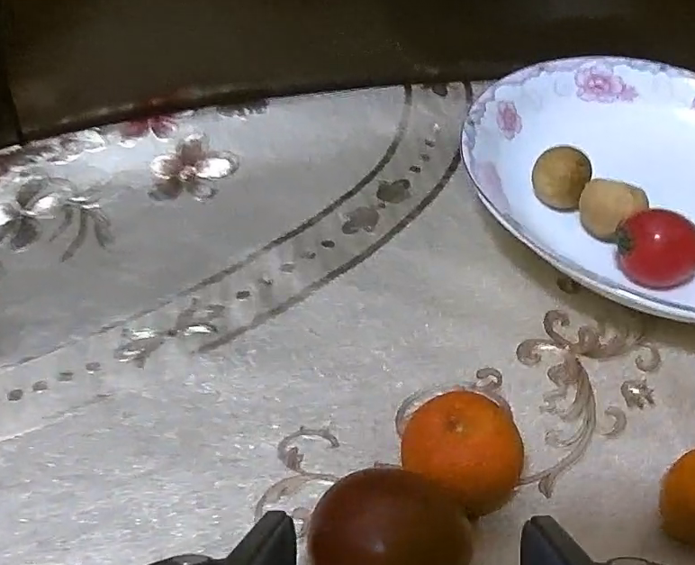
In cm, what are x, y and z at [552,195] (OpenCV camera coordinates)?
(8.1, -3.6, 26.1)

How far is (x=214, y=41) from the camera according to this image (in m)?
0.31

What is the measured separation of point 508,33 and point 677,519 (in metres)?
0.26

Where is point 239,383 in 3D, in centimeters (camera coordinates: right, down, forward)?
(-3.6, 3.3, 22.1)

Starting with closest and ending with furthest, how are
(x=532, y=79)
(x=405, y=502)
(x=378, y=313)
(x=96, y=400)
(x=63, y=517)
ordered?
(x=405, y=502)
(x=63, y=517)
(x=96, y=400)
(x=378, y=313)
(x=532, y=79)

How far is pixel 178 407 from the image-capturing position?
214mm

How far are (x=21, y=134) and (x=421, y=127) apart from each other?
0.21 meters

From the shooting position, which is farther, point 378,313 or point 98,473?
point 378,313

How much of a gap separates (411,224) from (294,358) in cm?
8.2

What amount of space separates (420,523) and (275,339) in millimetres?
104

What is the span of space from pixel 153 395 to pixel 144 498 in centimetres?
3.9

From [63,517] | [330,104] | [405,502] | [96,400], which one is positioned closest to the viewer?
[405,502]

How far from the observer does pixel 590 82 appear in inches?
12.27

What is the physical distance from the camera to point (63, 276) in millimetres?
260

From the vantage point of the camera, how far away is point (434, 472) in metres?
0.17

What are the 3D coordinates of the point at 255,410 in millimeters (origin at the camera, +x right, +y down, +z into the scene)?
(-30, 41, 213)

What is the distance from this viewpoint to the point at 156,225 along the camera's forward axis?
0.28 m

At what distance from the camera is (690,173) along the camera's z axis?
28.5 centimetres

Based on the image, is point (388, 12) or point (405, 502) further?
point (388, 12)

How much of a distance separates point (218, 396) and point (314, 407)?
0.107 ft

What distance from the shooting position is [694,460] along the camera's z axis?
0.557ft

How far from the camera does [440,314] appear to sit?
0.24 m
